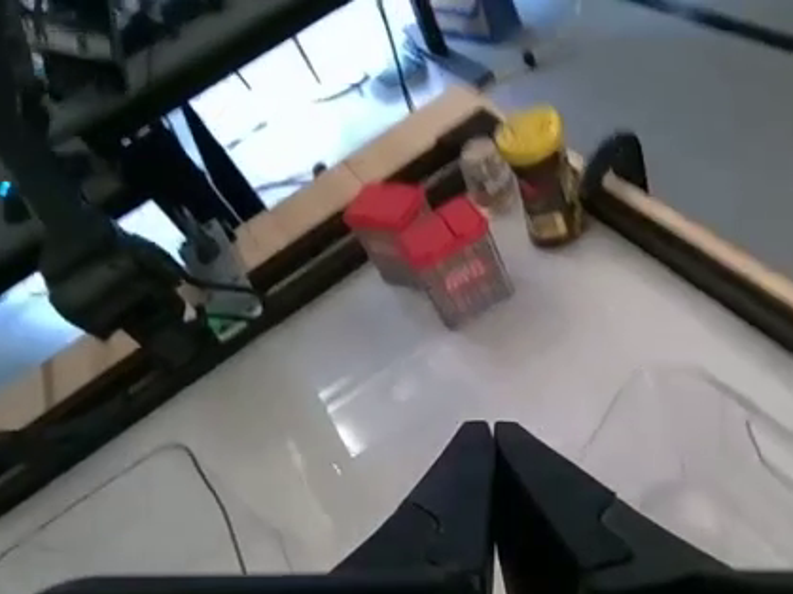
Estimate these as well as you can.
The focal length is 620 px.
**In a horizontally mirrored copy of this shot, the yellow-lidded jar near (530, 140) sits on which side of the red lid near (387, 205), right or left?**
left

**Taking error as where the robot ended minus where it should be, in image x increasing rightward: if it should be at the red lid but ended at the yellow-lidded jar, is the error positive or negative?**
positive

